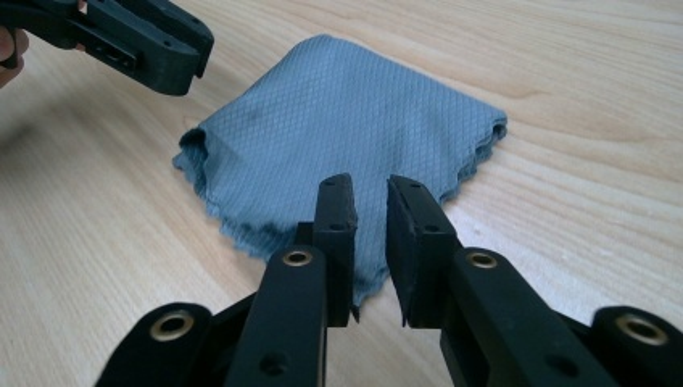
How far does the cloth located at column 347, row 121 lie from the point of view of this shot? Roughly is fine. Reply in plain English. Answer: Around 7 in.
Pixel column 474, row 176 or pixel column 556, row 28: which one is farther away from the camera? Reply in plain English. Answer: Pixel column 556, row 28 is farther.
Find the depth of pixel column 142, row 176. Roughly is fine. Reply in plain English. Answer: Somewhere near 7 in.
In this picture, how far from the camera is pixel column 208, row 255? Roughly is fine. Reply in plain English. Answer: Pixel column 208, row 255 sits about 6 in away.
Depth of pixel column 677, row 210 from the viewer? Roughly is fine. Reply in plain English. Answer: Looks like 5 in.
